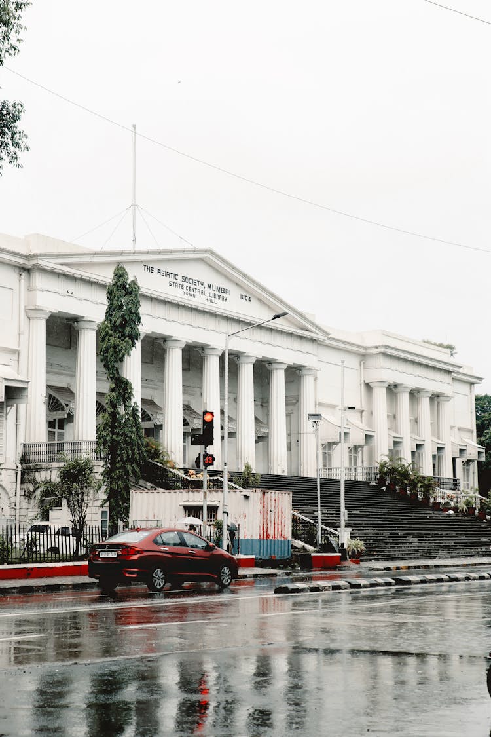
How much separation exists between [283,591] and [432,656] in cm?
1140

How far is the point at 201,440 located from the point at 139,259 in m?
19.9

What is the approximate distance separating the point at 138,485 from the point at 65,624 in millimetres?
24544

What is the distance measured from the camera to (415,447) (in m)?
67.4

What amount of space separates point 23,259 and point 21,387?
582 cm

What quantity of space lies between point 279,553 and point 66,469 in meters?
8.86

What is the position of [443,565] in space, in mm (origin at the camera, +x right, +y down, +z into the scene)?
(7663, 7625, 37625)

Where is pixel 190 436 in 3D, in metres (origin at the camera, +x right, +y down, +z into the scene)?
(-3.13, 3.85, 55.00)

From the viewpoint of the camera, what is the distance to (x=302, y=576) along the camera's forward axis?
1212 inches

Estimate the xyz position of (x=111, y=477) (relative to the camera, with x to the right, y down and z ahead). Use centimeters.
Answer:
(-464, 379, 3372)

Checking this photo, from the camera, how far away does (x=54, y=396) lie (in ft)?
152

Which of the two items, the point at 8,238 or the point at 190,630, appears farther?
the point at 8,238

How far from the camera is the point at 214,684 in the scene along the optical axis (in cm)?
948

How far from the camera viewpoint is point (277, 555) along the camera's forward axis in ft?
116

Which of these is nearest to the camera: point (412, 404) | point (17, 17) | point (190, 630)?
point (190, 630)

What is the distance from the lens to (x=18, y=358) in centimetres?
4162

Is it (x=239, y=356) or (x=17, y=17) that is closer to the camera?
(x=17, y=17)

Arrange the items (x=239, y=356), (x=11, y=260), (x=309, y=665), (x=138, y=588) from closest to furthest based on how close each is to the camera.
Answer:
(x=309, y=665) < (x=138, y=588) < (x=11, y=260) < (x=239, y=356)

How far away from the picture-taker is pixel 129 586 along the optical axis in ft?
81.7

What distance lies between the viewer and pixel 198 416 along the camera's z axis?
5478 centimetres

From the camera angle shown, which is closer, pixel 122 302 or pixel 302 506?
pixel 122 302

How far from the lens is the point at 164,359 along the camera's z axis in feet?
172

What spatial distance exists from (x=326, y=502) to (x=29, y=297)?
1720 centimetres
